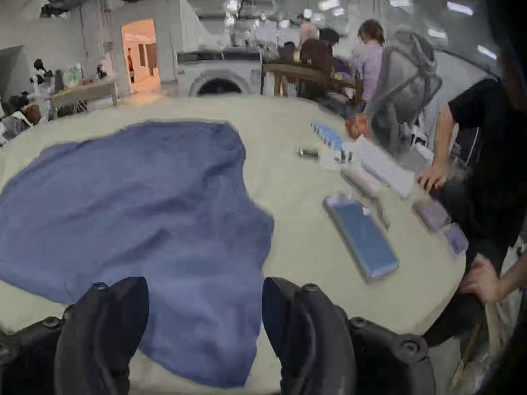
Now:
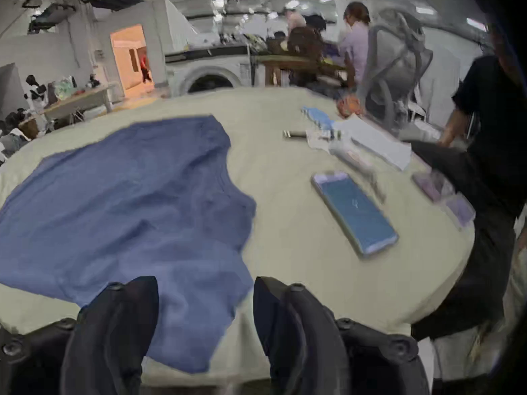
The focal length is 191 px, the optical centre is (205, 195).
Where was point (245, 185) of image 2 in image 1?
[263, 200]
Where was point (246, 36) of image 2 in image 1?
[259, 43]
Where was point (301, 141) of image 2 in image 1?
[313, 159]
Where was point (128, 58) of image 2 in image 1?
[137, 52]
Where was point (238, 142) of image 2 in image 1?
[254, 154]
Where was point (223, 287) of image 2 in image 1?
[249, 304]
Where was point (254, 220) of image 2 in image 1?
[273, 238]
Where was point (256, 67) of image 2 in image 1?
[265, 75]
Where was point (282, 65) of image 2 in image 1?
[291, 76]
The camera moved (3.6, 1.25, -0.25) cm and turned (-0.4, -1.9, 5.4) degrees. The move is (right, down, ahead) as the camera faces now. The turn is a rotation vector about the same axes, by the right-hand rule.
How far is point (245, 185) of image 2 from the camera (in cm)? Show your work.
In image 1: (263, 200)
Lens distortion: small
With the camera's turn undone = (263, 200) rotated by (0.4, 1.9, -5.4) degrees = (270, 193)
Parallax in x = 270 − 245 = 25 px
Pixels from centre = 270 − 205 = 65 px
Depth = (focal length × move right − pixels from centre × move ahead) / parallax = (191 × 3.6 − 65 × (-0.25)) / 25 = (687.6 − (-16.25)) / 25 = 703.85 / 25 = 28.2 cm
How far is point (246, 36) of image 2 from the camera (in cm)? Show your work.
In image 1: (259, 43)
Lens distortion: too large to triangulate
Depth by eye ≈ 115.4 cm
